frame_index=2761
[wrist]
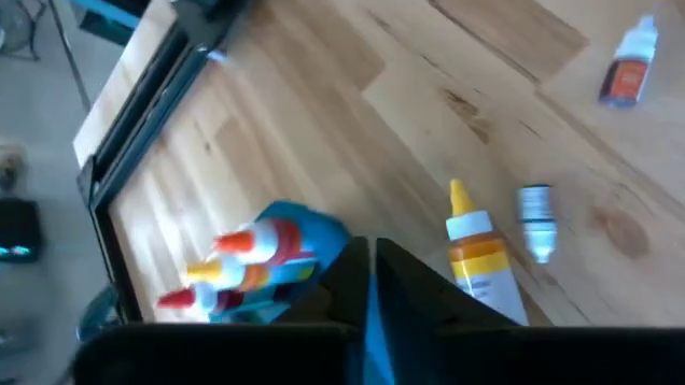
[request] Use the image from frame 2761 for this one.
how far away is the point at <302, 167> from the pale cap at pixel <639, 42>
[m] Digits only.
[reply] 0.258
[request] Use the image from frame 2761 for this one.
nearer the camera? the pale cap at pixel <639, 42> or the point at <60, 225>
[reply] pale cap at pixel <639, 42>
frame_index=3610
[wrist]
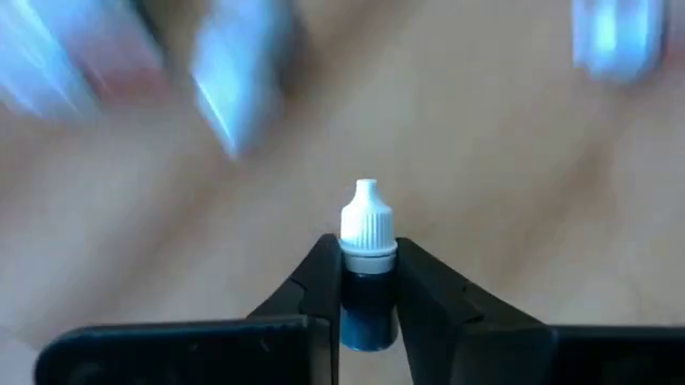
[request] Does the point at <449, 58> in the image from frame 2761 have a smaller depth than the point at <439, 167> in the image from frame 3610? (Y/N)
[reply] N
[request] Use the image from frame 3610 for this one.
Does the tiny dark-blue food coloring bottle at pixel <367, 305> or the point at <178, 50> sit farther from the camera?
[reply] point at <178, 50>
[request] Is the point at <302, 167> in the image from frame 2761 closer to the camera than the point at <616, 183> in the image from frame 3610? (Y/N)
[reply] N
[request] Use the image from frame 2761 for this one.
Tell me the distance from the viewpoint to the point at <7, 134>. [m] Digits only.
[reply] 3.438
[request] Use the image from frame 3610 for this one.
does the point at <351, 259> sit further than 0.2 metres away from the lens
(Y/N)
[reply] N
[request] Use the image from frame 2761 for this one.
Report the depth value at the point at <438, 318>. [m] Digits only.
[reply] 0.060
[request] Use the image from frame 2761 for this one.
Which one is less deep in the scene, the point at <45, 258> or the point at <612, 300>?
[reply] point at <612, 300>
